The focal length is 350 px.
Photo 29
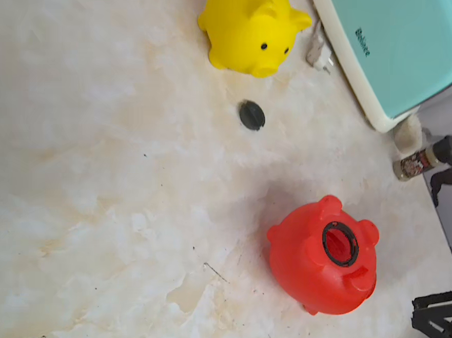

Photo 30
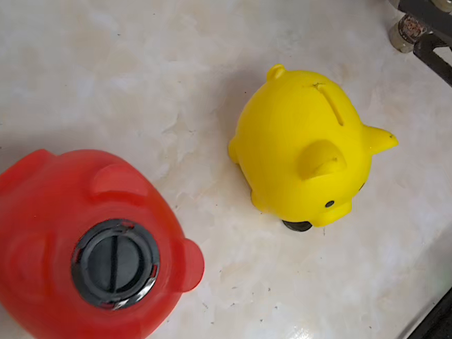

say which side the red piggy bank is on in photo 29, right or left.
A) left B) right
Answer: B
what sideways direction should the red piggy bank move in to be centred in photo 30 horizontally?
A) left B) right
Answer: B
